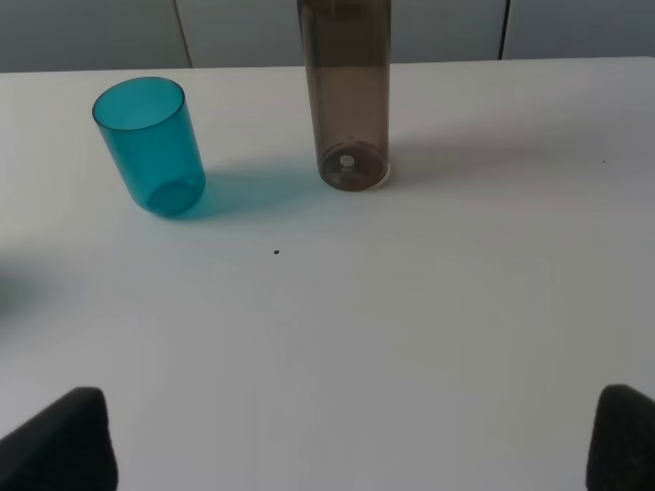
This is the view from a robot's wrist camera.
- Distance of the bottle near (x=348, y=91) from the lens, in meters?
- ~0.461 metres
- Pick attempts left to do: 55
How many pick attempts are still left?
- 55 pick attempts
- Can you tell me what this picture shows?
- A see-through teal cup and a tall brownish transparent container stand on a white table, with dark gripper tips at the lower corners.
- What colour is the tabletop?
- The tabletop is white.
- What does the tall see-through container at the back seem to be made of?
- Clear tinted plastic or glass
